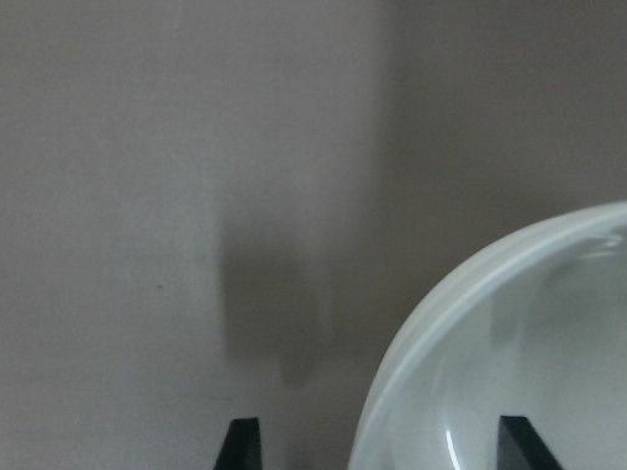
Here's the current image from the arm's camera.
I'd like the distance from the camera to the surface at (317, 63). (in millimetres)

173 millimetres.

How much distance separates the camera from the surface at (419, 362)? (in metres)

0.184 metres.

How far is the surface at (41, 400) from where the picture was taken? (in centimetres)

19.3 centimetres.

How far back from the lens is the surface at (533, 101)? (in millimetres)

176 millimetres.

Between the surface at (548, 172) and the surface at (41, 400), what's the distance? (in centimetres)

18.2 centimetres.

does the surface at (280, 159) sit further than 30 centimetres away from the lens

No.

